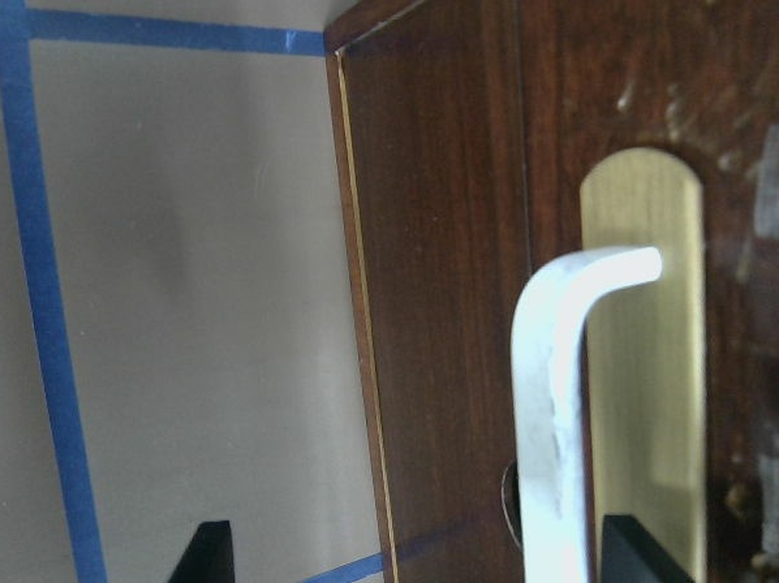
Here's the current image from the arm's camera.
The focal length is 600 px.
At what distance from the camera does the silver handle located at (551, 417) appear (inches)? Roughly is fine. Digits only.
5

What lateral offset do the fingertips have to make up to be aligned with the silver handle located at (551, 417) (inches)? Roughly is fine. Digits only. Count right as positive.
1

